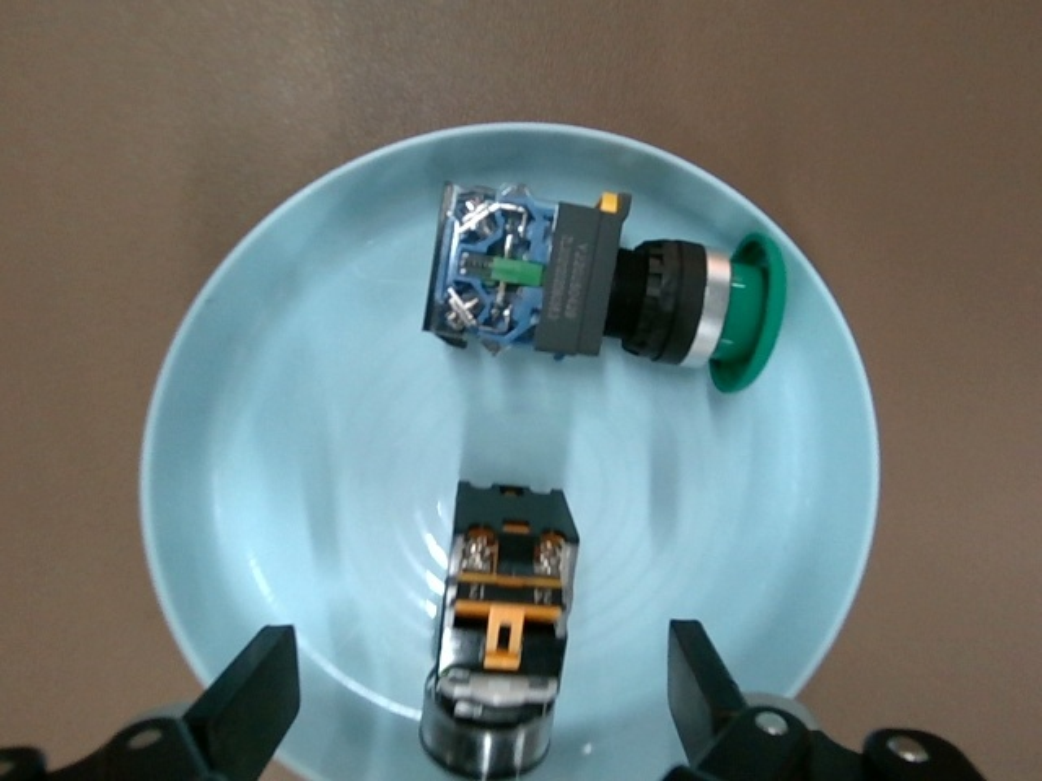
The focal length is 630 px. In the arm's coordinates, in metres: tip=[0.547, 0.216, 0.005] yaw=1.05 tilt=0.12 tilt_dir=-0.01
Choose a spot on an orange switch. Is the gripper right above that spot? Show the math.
Orange switch: at (507, 627)
Going straight down, the gripper lands at: (486, 636)
Offset right in the image ≈ 0.005 m
Offset up in the image ≈ 0.014 m
Image right, in the arm's axes = (cos(yaw), sin(yaw)) = (cos(1.05), sin(1.05)) = (0.498, 0.867)
Image up, in the arm's axes = (-sin(yaw), cos(yaw)) = (-0.867, 0.498)
Move = offset right * image right + offset up * image up = 0.005 * (0.498, 0.867) + 0.014 * (-0.867, 0.498) = (-0.010, 0.011) m
Goal = tip + move = (0.547, 0.216) + (-0.010, 0.011) = (0.537, 0.227) m
Length of the move = sqrt((-0.010)^2 + 0.011^2) = 0.015 m
Lined up (within 0.02 m)? 0.015 < 0.02, so yes
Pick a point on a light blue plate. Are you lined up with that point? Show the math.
Light blue plate: at (243, 488)
Going straight down, the gripper lands at: (486, 636)
Offset right in the image ≈ -0.064 m
Offset up in the image ≈ 0.038 m
Image right, in the arm's axes = (cos(yaw), sin(yaw)) = (cos(1.05), sin(1.05)) = (0.498, 0.867)
Image up, in the arm's axes = (-sin(yaw), cos(yaw)) = (-0.867, 0.498)
Move = offset right * image right + offset up * image up = -0.064 * (0.498, 0.867) + 0.038 * (-0.867, 0.498) = (-0.065, -0.037) m
Goal = tip + move = (0.547, 0.216) + (-0.065, -0.037) = (0.482, 0.179) m
Length of the move = sqrt((-0.065)^2 + (-0.037)^2) = 0.075 m
Lined up (within 0.02 m)? 0.075 >= 0.02, so no
